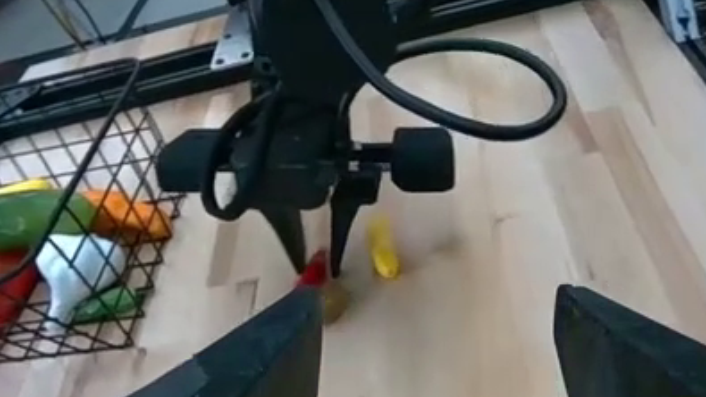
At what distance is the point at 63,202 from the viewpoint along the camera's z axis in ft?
1.160

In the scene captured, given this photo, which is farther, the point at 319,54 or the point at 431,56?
the point at 431,56

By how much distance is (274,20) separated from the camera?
257mm

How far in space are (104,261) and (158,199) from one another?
0.311 ft

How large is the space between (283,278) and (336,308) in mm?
61

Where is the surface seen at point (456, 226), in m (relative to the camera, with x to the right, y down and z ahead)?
(0.075, 0.020, 0.412)

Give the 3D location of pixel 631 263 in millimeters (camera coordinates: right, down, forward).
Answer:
(174, 41, 350)

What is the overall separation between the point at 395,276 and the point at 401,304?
2.4cm

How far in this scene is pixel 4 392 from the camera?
0.427m

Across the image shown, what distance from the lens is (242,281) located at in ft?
1.428

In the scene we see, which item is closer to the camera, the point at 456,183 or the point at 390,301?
the point at 390,301

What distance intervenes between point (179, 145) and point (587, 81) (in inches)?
13.16

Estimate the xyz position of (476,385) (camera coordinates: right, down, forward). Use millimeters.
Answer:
(71, 107, 326)

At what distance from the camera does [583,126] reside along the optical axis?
0.447 meters

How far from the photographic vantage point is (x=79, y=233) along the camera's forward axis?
1.494 ft

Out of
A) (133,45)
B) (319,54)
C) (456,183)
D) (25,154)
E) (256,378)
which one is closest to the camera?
(256,378)

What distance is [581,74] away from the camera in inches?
19.40

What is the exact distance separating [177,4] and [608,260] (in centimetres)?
305.5

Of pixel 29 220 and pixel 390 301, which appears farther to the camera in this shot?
pixel 29 220

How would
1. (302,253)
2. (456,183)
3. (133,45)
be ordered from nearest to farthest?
(302,253) < (456,183) < (133,45)

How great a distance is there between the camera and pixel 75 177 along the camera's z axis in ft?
1.200

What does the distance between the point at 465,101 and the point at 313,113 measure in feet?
0.776

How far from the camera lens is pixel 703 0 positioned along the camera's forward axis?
0.570 meters
